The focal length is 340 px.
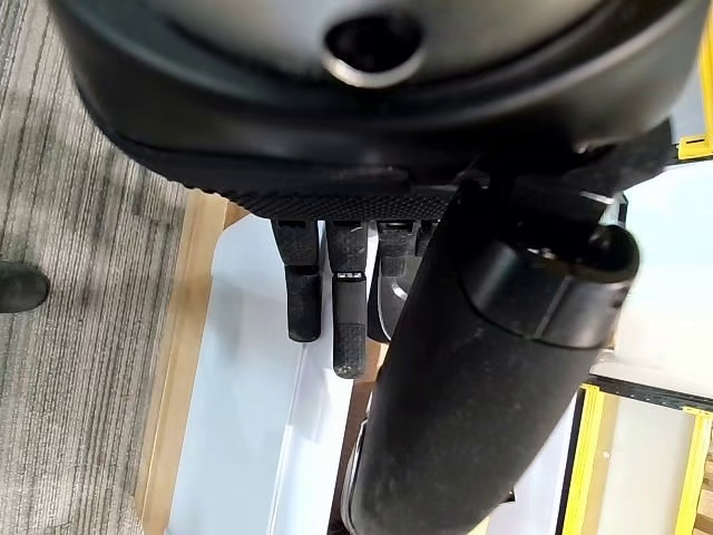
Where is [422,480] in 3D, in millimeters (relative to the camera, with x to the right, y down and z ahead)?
(12, 50, 85)

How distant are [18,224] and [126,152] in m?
0.655

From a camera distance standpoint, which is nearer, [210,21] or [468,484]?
[210,21]

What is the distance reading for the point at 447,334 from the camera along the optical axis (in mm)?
68

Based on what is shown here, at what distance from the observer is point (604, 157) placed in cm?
5.5

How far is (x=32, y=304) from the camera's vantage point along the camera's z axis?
50.8 cm

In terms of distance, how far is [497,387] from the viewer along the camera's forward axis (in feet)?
0.224

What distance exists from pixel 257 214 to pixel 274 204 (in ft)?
0.033

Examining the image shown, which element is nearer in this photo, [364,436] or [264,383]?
[364,436]

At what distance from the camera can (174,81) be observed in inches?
1.79

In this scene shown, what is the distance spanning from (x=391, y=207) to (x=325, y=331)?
0.113 m

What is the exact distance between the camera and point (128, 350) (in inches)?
24.00

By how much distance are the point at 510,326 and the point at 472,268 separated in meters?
0.012

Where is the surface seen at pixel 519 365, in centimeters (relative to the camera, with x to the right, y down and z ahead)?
(2.8, 1.6, 6.5)

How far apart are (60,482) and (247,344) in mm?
593

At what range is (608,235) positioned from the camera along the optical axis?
6.3cm

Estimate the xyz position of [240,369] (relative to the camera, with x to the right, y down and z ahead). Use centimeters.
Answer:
(-10.3, 6.7, 26.2)

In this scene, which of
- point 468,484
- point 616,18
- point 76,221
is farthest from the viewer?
point 76,221

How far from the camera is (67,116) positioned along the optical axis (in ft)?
1.726

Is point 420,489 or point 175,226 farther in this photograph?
point 175,226

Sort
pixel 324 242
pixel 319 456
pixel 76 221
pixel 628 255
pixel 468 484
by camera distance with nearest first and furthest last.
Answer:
pixel 628 255 < pixel 468 484 < pixel 324 242 < pixel 319 456 < pixel 76 221

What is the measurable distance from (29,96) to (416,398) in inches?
28.97

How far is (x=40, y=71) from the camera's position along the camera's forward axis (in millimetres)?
496
